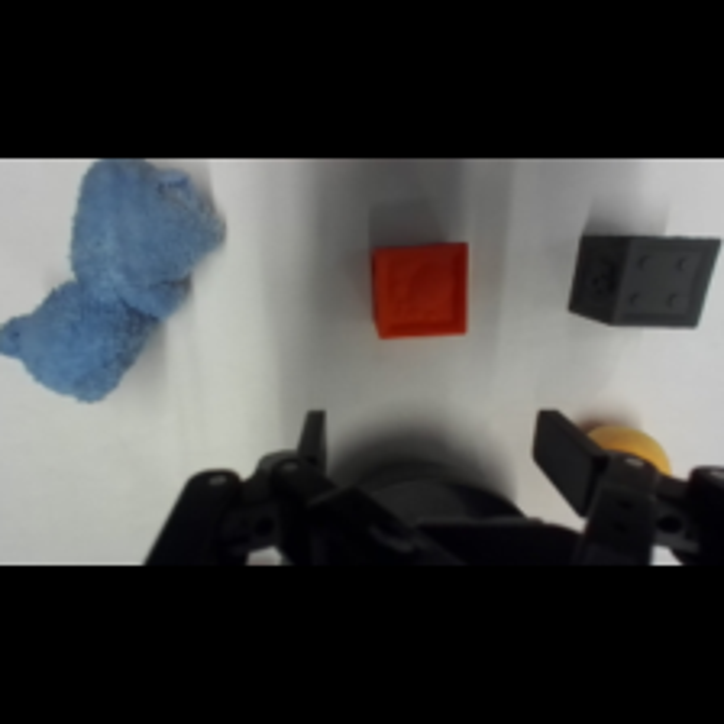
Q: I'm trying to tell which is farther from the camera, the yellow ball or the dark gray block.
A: the yellow ball
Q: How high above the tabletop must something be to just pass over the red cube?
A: about 51 millimeters
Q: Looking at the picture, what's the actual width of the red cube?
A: about 56 millimeters
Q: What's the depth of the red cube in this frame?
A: about 241 millimeters
